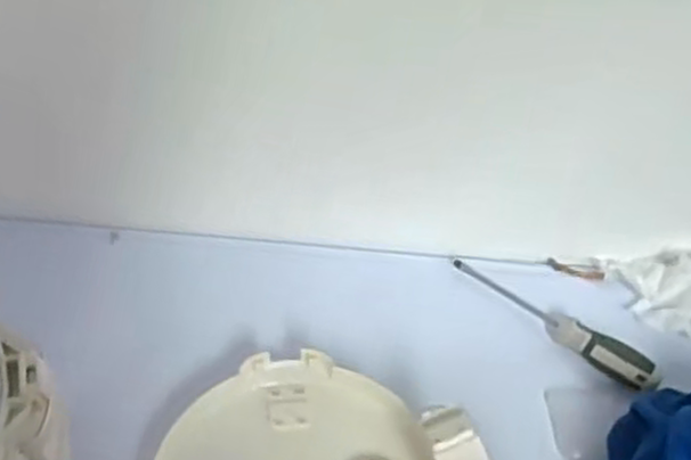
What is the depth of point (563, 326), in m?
0.668
